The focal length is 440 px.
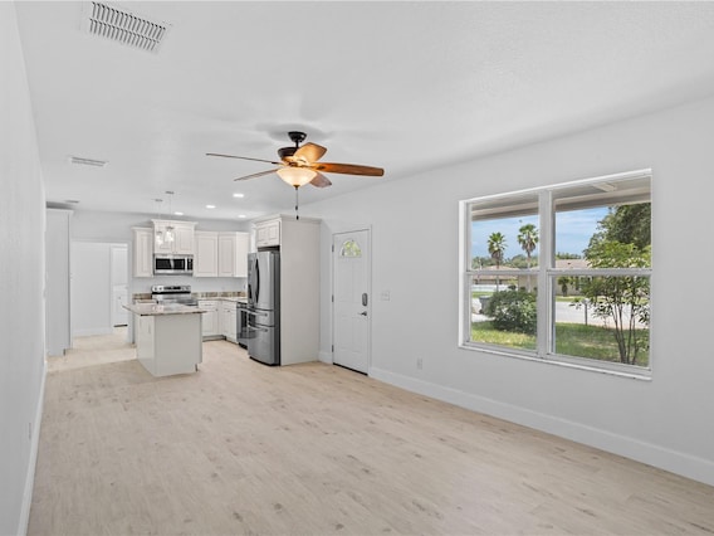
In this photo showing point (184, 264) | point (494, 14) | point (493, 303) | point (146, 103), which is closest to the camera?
point (494, 14)

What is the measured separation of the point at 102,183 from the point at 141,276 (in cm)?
316

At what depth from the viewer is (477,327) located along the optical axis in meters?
4.64

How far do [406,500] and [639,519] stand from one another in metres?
1.34

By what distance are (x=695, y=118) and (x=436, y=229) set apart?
250cm

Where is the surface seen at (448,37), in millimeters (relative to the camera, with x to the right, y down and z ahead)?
(466, -1175, 2213)

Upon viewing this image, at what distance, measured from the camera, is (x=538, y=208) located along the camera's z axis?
4.06m

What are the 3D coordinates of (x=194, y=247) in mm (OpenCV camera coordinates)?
(-3302, -421, 9029)

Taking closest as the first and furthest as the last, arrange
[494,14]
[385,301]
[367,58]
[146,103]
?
1. [494,14]
2. [367,58]
3. [146,103]
4. [385,301]

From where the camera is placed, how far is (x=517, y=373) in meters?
4.07

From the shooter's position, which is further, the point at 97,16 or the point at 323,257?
the point at 323,257

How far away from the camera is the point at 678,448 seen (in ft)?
9.92

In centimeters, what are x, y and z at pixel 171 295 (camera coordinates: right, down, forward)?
(-368, 54, 885)

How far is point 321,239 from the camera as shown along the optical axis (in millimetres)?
6930

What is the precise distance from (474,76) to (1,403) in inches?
111

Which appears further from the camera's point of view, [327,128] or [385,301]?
[385,301]

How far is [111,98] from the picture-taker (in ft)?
9.95

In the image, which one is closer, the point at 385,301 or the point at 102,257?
the point at 385,301

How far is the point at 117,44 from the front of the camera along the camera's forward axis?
233 centimetres

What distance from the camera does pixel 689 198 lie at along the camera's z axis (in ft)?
9.82

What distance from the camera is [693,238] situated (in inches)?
117

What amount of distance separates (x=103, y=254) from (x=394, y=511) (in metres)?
9.71

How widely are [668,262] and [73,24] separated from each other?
3.92 m
